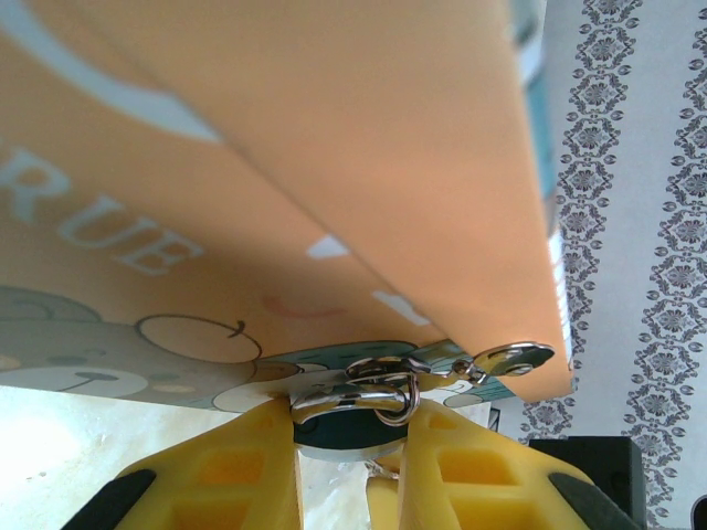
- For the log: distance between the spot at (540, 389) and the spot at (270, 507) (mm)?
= 71
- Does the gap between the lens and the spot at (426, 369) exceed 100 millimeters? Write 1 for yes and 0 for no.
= 0
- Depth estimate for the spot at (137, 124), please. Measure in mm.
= 35
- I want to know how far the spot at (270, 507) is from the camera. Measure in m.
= 0.056
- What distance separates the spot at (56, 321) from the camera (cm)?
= 6.5
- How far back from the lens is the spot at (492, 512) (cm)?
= 5.9
